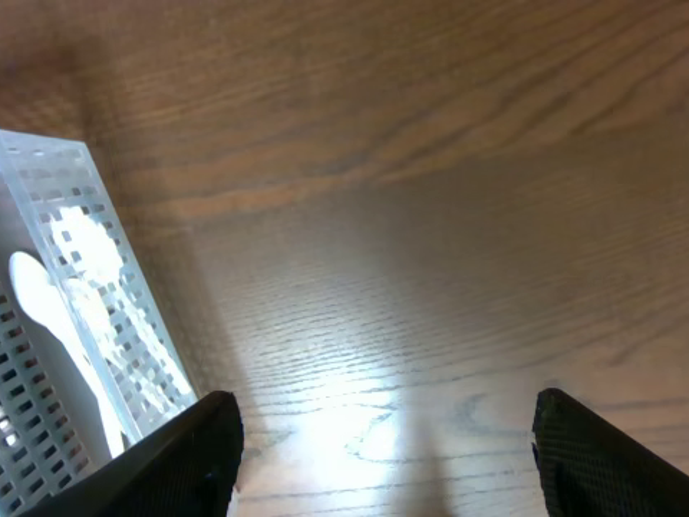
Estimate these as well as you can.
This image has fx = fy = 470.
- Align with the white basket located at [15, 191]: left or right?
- Left
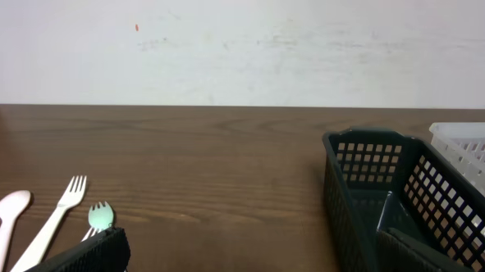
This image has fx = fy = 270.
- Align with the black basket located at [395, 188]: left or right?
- Right
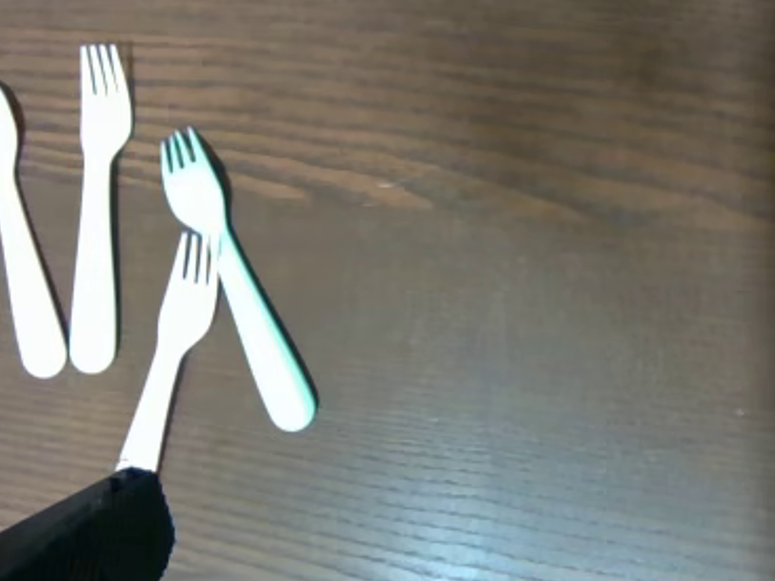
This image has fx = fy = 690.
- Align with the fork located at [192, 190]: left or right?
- Left
